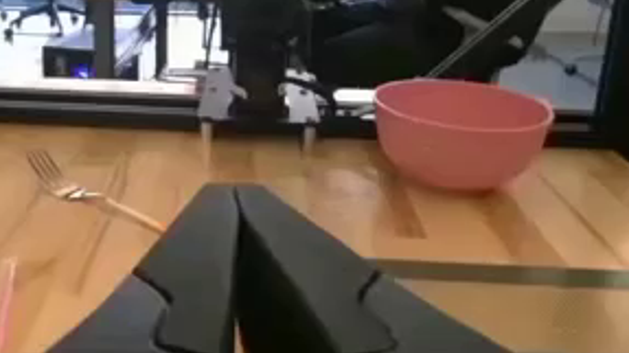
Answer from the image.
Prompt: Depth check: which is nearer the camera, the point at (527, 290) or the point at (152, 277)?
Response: point at (152, 277)

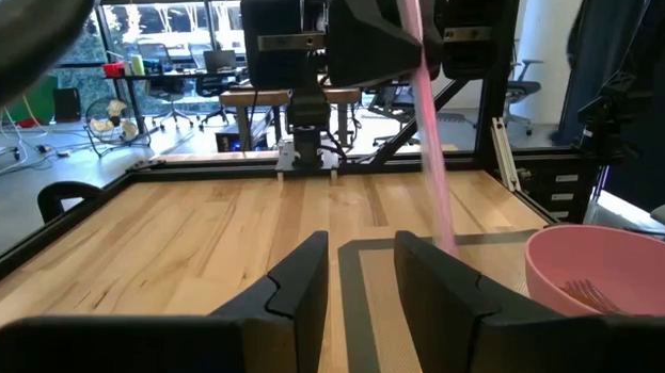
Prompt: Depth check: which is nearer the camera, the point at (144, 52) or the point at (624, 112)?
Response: point at (624, 112)

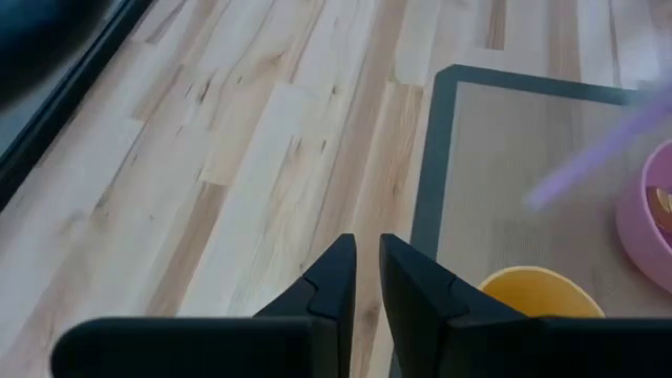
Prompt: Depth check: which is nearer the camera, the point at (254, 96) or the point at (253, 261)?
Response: point at (253, 261)

